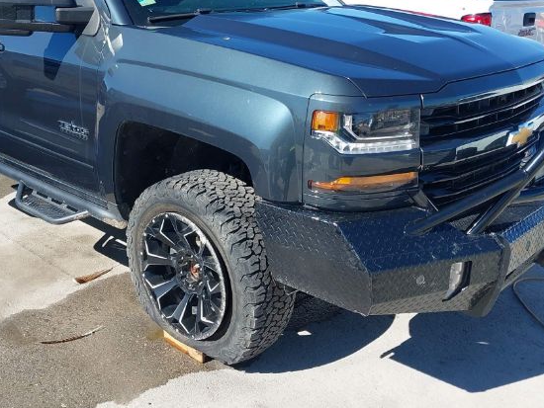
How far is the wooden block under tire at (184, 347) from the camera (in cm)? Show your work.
Edges: (163, 334), (206, 362)
Real size ≈ 24.5 cm
Apparent size = √((206 − 163)² + (362 − 334)²) = 51 px
Focal length ≈ 690 px
Distance = focal length × real size / apparent size = 690 × 24.5 / 51 = 331.5 cm
